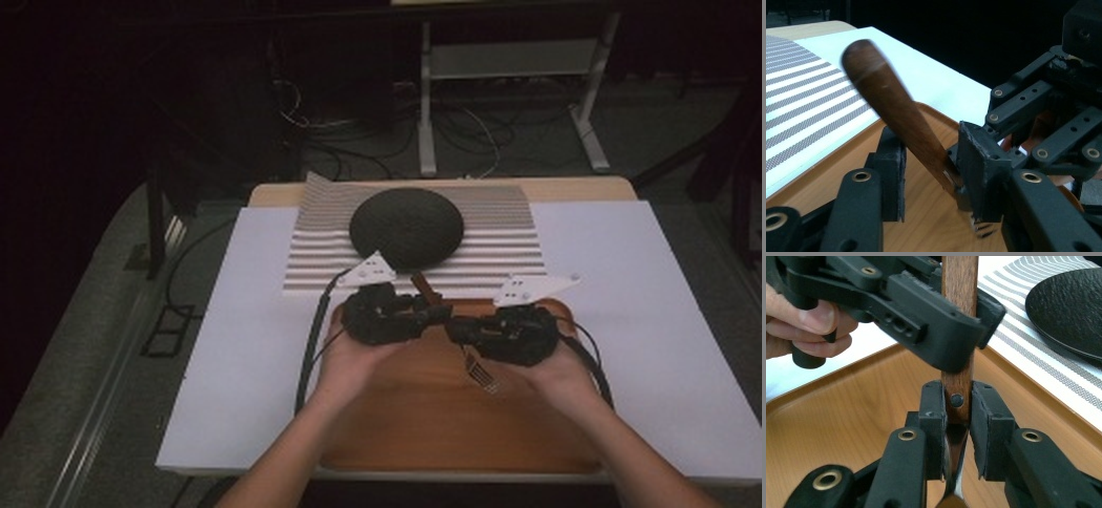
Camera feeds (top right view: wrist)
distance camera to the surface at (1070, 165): 11.9 centimeters
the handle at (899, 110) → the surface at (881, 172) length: 2.2 centimeters
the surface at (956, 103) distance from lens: 40.0 centimeters
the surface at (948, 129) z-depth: 33.0 centimeters
